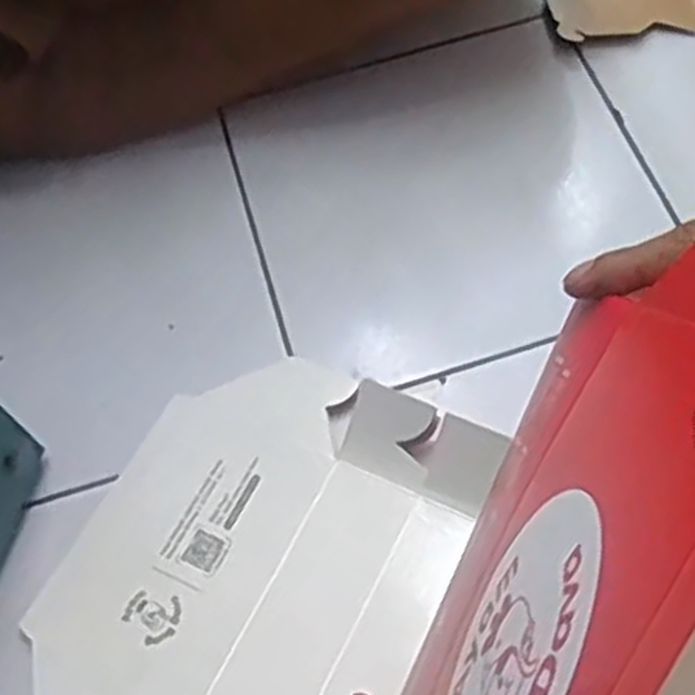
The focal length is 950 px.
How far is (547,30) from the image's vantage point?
0.755 metres

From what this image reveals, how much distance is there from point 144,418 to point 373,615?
0.687ft

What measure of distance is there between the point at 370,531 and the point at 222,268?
23.5cm

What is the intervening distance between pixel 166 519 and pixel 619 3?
552 millimetres

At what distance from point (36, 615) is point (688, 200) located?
20.55 inches

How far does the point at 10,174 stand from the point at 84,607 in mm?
363

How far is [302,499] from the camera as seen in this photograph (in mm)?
605

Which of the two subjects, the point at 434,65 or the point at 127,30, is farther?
the point at 434,65

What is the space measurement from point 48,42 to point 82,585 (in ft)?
1.151

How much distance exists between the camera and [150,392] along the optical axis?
2.207 ft

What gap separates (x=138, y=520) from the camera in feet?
1.996

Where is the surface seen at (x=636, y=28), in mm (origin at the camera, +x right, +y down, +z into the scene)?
(245, -271, 775)

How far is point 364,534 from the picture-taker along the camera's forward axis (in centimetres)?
59.3

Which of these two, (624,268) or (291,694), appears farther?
(291,694)

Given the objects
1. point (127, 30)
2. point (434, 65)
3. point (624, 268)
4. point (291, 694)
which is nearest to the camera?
point (624, 268)

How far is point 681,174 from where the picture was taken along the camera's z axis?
2.313 ft

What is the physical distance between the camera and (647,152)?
0.713m

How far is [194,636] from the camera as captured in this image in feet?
1.875

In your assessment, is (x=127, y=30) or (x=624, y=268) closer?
(x=624, y=268)

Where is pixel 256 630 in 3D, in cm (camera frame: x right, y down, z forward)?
(-5.2, 16.7, 57.3)

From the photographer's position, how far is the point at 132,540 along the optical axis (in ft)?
1.976

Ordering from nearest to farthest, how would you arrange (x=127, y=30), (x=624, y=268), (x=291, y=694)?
(x=624, y=268) < (x=291, y=694) < (x=127, y=30)

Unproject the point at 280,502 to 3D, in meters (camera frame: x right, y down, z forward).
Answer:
(-0.040, 0.097, 0.605)
